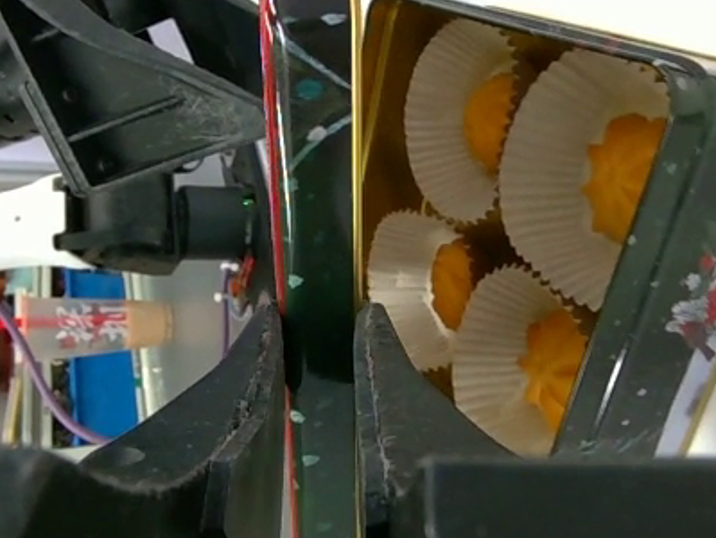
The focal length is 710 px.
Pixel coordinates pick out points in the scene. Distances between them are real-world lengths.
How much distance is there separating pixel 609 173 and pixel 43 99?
0.662 feet

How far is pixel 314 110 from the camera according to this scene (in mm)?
118

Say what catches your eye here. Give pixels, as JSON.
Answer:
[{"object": "white pleated paper cup", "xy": [447, 95]}]

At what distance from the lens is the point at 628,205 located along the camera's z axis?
0.212 m

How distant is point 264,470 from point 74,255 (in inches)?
18.72

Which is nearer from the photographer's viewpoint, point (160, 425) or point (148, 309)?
point (160, 425)

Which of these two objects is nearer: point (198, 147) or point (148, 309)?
point (198, 147)

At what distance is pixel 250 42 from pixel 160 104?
0.281 feet

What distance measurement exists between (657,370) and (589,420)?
23mm

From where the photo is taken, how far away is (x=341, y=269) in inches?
5.14

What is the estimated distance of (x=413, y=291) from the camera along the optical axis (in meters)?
0.320

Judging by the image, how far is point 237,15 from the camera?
33.0 centimetres

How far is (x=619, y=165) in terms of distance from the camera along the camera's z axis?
21.5 centimetres

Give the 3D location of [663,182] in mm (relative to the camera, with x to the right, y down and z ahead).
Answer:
(70, -20, 161)

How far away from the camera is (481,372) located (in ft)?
0.892

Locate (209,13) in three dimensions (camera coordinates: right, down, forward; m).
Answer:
(-0.072, -0.123, 0.332)

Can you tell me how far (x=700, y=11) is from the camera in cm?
20.8

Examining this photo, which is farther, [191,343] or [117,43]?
[191,343]
